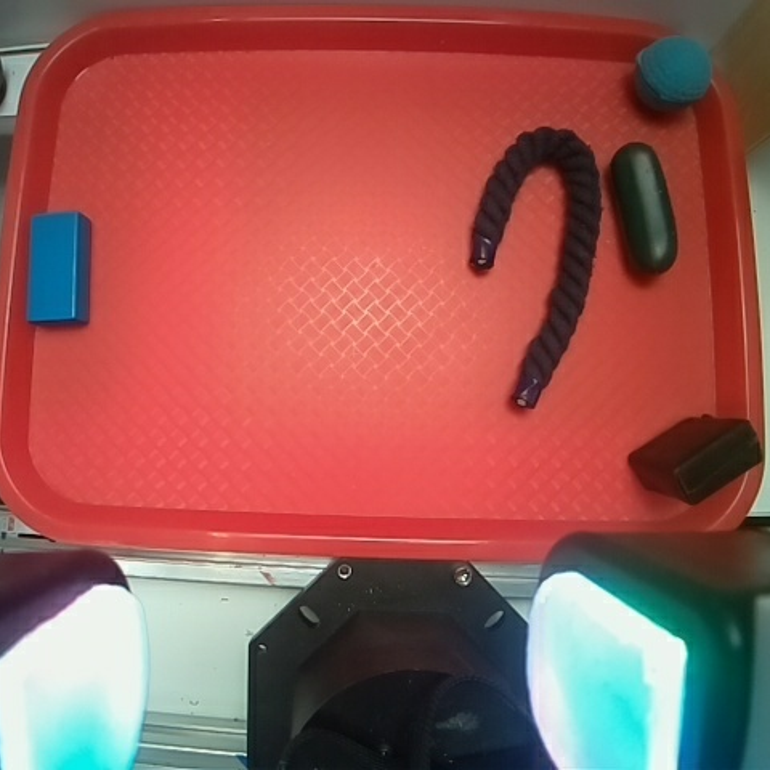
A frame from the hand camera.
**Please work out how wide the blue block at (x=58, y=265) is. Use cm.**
Roughly 3.3 centimeters

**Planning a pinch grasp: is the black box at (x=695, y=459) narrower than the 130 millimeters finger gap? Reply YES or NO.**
YES

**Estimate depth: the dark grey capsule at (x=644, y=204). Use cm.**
Roughly 27.6 centimeters

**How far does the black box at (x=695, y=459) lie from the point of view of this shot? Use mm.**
Roughly 235 millimeters

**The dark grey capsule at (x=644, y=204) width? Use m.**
Roughly 0.029 meters

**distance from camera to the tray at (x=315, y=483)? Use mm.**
Roughly 283 millimeters

